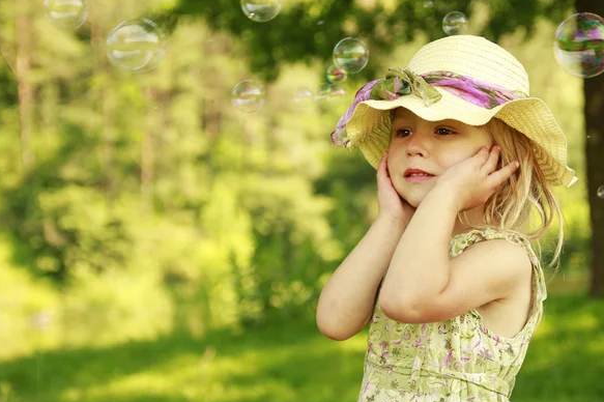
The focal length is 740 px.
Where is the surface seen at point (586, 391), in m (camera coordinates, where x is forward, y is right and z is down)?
(4.82, 1.86, 1.24)

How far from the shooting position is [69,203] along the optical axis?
18.8m

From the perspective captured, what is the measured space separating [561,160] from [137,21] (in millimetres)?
2755

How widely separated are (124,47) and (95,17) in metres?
18.0

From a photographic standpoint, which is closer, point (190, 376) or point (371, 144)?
point (371, 144)

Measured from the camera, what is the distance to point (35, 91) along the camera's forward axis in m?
21.2

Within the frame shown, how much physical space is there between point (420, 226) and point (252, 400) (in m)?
3.61

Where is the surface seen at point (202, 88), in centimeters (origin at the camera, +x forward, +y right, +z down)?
(2300, -310, -351)

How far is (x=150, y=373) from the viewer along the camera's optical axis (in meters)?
6.09

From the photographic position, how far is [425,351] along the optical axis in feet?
5.85

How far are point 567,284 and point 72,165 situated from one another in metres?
13.1

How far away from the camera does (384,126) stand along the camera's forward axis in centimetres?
217

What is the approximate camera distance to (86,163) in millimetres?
20087

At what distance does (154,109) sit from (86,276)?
22.3ft

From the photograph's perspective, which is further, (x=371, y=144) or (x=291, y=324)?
(x=291, y=324)

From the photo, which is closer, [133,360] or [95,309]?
[133,360]

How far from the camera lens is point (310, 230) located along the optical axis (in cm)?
2049

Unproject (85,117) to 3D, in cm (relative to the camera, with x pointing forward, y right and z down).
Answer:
(2024, -594, -229)

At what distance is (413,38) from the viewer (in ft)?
23.5

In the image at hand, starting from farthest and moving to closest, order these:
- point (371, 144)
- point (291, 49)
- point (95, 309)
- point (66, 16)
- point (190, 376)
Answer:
point (95, 309), point (291, 49), point (190, 376), point (66, 16), point (371, 144)

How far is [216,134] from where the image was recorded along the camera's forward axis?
24820 mm

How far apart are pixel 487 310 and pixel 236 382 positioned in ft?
12.8

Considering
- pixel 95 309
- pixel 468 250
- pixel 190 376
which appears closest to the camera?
pixel 468 250
